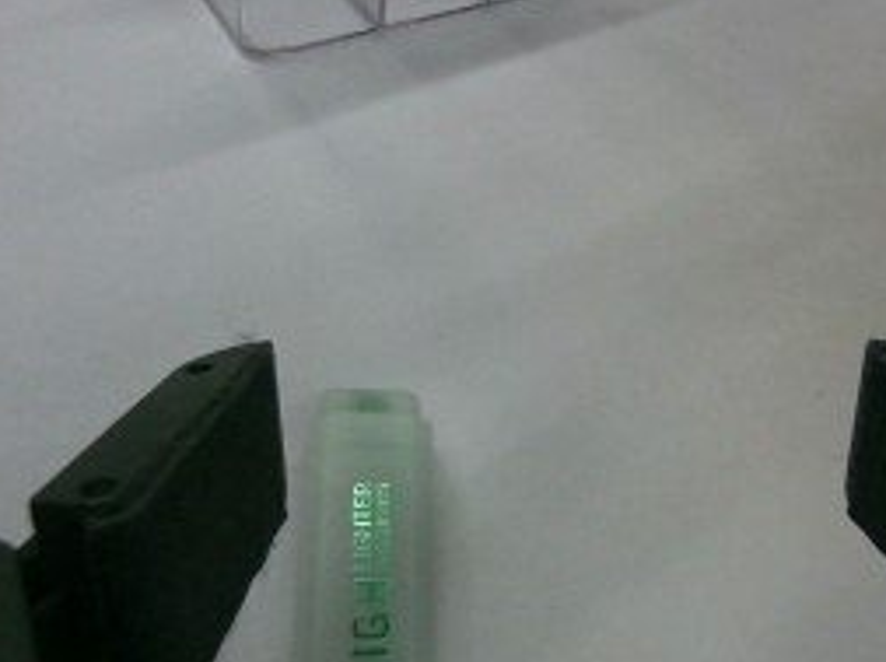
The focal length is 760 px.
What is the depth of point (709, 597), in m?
0.16
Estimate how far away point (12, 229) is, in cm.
17.5
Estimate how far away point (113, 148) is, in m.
0.20
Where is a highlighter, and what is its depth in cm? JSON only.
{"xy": [358, 607], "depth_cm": 13.2}
